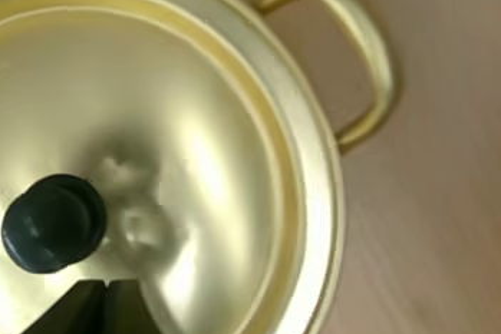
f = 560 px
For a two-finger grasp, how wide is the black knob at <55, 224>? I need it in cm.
3.1 centimeters
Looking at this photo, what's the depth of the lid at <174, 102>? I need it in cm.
17.5 centimeters
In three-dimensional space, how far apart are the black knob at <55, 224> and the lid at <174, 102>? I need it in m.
0.055 meters
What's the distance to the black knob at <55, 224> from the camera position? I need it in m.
0.146 meters
